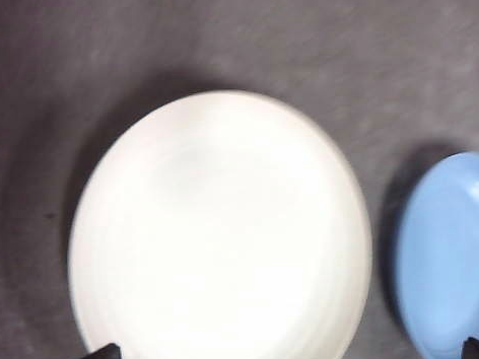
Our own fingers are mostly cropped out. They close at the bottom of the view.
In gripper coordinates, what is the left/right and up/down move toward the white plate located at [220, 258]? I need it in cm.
You'd move 4.8 cm left and 4.1 cm down.
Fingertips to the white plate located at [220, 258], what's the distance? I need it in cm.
17.9 cm from the fingertips.
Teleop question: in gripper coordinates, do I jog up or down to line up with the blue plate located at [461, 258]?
Move the gripper down.
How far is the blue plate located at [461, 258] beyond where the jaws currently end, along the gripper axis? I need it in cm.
About 30.4 cm along the axis.
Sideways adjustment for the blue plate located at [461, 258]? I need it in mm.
Roughly 159 mm right.
